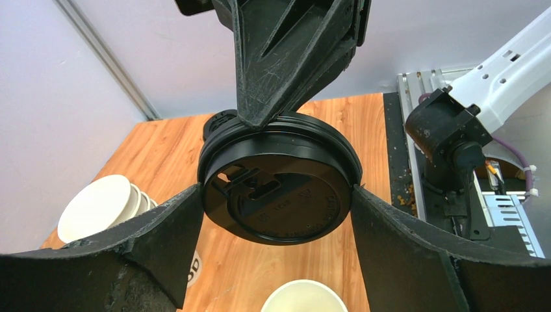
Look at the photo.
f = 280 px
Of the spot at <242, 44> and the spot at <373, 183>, the spot at <242, 44> is higher.
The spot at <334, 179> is 11 in above the work surface.
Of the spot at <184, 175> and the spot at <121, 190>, the spot at <184, 175> is lower.
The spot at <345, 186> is 11 in above the work surface.
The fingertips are 11 in off the work surface.
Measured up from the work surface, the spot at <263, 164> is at 12 in.
